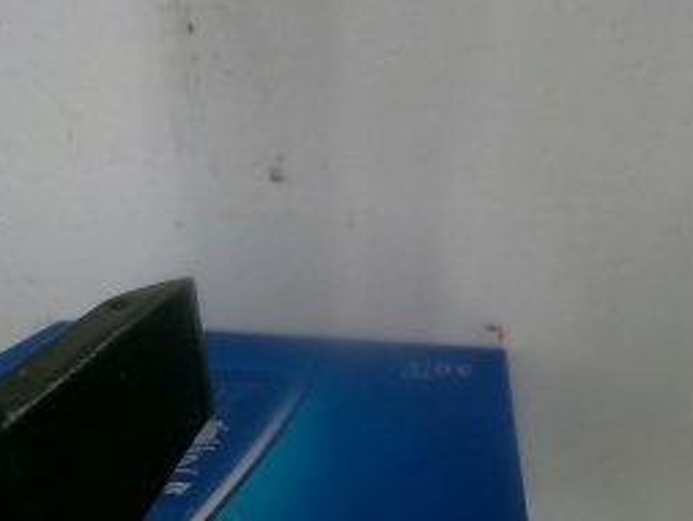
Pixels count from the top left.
Question: Would you say the surface at (486, 248) sits under 12 centimeters away from the camera? Yes or no?
Answer: no

Question: From the camera's point of view, which is nearer: the surface at (603, 346) or the surface at (373, 418)?
Answer: the surface at (373, 418)

Question: In this photo, does the surface at (198, 116) lie less than 23 centimeters from the point the shot was taken from? Yes or no?
Answer: no

Question: Quick one: depth of the surface at (171, 72)?
Answer: 29.6 centimeters

Question: Which one is more distant from the lens: the surface at (53, 478) or the surface at (365, 50)?
Answer: the surface at (365, 50)

Question: Between the surface at (486, 248) and the surface at (603, 346), what's the distance?
Answer: 8.3 centimeters

